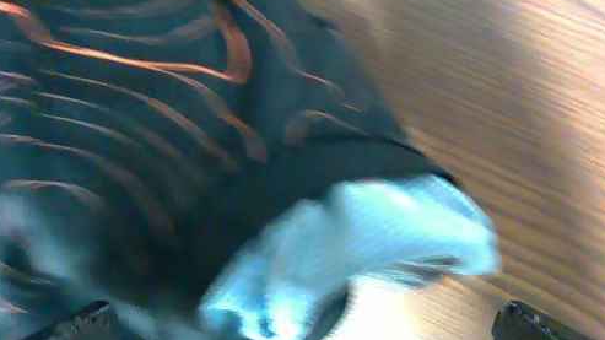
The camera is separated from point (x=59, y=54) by 261 millimetres.
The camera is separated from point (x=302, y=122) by 237 millimetres.
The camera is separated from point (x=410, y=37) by 261 millimetres.
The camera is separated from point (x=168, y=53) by 259 millimetres.
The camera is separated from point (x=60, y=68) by 259 millimetres.
